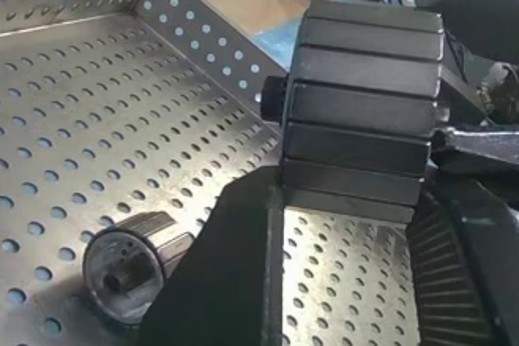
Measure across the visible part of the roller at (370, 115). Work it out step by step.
Physical span ~ 3.6 cm
Edge pixels: (354, 215), (388, 6)
Apparent span = sqrt((388 - 354)**2 + (215 - 6)**2) = 212 px
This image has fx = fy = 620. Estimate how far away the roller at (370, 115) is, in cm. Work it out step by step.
Depth = focal length * physical span / apparent span = 620 * 3.6 / 212 = 10.5 cm
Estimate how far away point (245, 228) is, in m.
0.083
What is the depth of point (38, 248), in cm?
21.0
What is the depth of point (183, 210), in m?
0.284
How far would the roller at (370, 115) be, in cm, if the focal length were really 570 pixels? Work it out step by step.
Depth = focal length * physical span / apparent span = 570 * 3.6 / 212 = 9.7 cm
